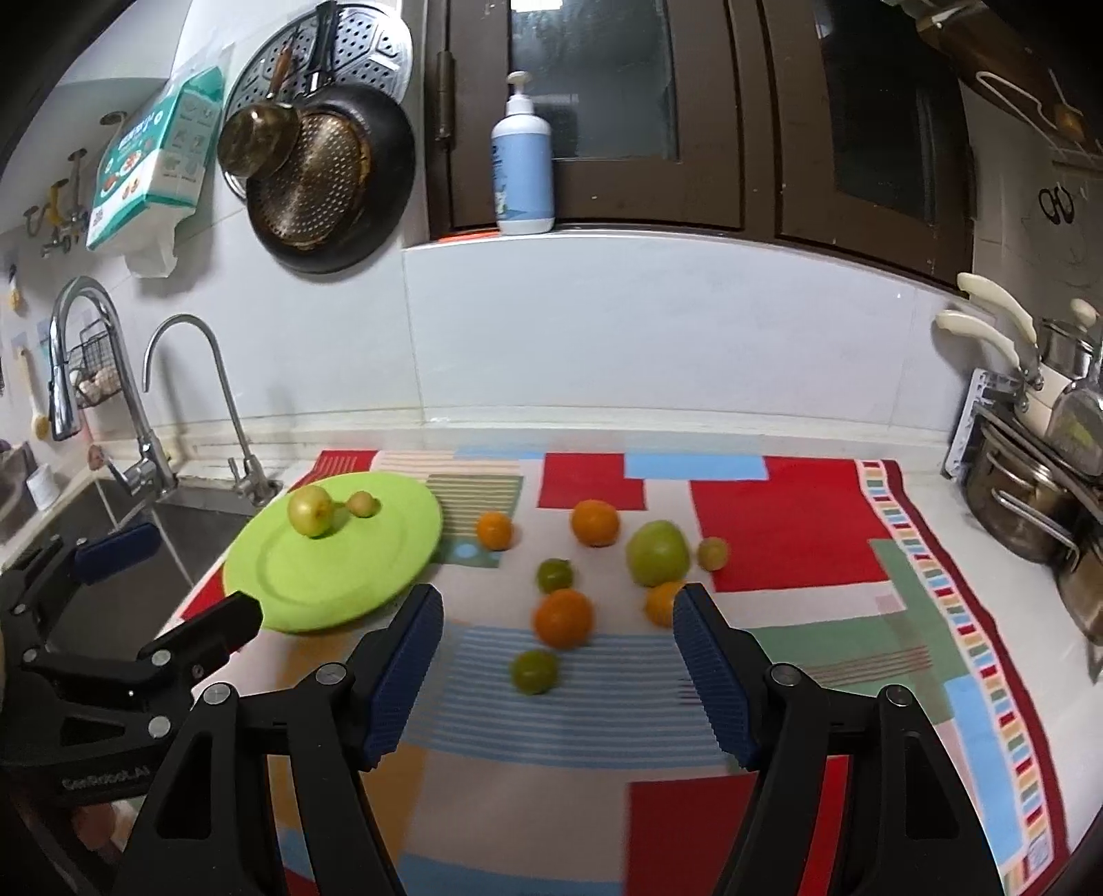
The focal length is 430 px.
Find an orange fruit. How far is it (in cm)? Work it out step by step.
Location: (564, 614)
Edge pixels: (538, 606), (590, 632)
Apparent span = sqrt((590 - 538)^2 + (632 - 606)^2) = 58 px
Actual span ≈ 3.7 cm
Depth = focal length * actual span / apparent span = 430 * 3.7 / 58 = 27.4 cm
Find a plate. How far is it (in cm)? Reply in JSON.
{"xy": [308, 583], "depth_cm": 31.0}
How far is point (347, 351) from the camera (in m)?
0.45
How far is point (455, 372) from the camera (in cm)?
45.6
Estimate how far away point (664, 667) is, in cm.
25.0
